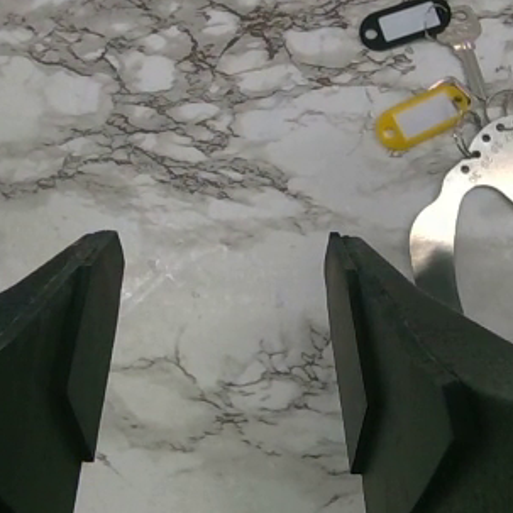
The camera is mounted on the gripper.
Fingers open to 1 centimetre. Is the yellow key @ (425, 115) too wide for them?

Yes.

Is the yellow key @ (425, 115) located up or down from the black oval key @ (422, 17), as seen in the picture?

down

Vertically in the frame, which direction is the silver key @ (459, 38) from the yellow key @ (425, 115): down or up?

up

